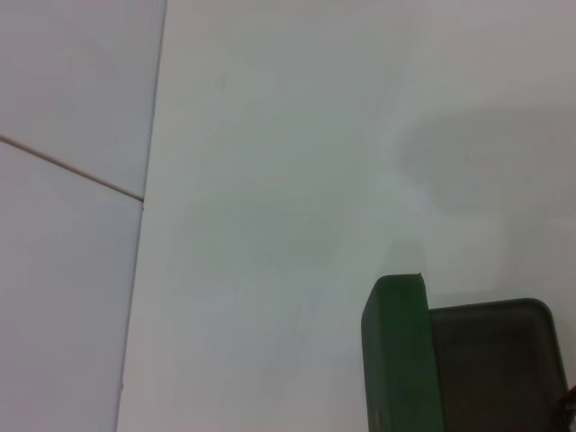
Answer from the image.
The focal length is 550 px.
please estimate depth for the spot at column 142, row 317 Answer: ~40.7 cm
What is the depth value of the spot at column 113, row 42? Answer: ~44.8 cm
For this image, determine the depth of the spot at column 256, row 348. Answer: ~34.9 cm
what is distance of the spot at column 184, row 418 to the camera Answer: ~36.4 cm
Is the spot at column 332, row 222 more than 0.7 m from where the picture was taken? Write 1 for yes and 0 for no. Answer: 0
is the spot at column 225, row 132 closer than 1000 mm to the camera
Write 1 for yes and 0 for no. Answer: 1
